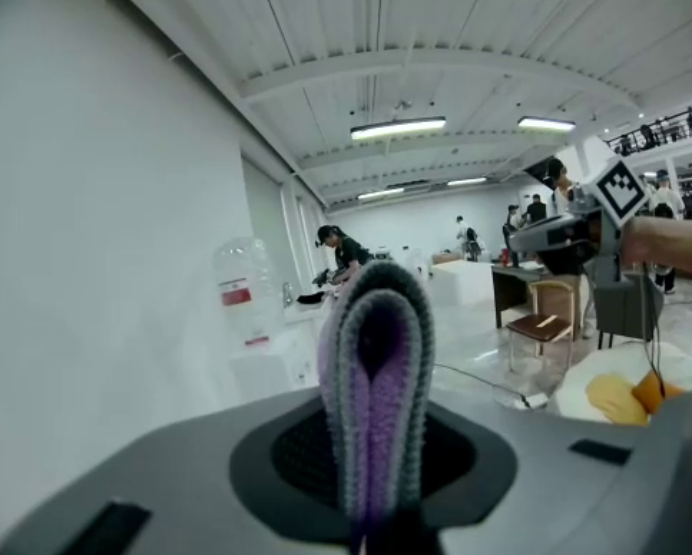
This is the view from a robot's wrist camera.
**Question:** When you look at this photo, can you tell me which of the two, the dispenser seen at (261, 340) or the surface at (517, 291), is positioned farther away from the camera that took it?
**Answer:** The surface at (517, 291)

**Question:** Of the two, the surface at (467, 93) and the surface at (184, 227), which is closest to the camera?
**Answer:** The surface at (184, 227)

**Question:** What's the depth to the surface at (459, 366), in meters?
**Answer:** 1.69 metres

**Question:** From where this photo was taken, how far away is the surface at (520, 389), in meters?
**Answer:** 1.14 metres

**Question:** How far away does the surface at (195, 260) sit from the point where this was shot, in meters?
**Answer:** 1.12 metres

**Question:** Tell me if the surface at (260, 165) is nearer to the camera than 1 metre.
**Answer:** No

